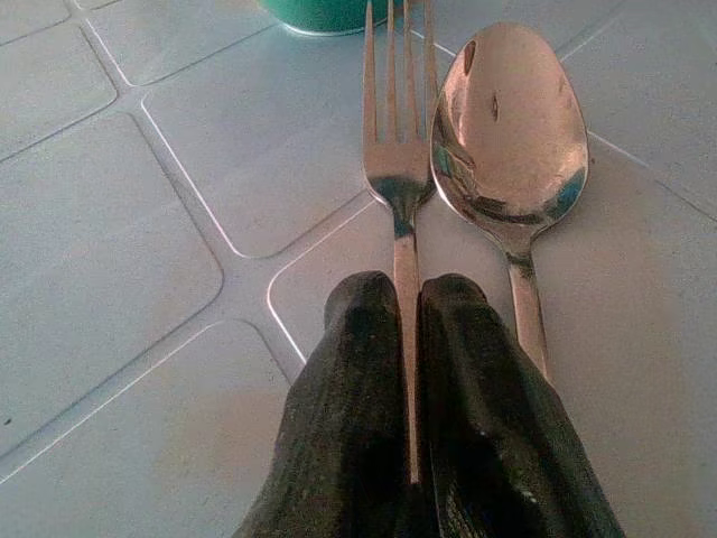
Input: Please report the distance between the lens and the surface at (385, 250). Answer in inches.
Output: Approximately 4.5in
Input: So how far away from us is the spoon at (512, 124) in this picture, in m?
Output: Approximately 0.118m
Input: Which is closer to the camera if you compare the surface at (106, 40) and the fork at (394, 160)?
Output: The fork at (394, 160)
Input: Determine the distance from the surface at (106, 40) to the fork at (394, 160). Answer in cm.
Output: Approximately 14.2cm
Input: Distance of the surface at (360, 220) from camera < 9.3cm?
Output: No
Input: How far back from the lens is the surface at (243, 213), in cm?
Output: Approximately 12.6cm
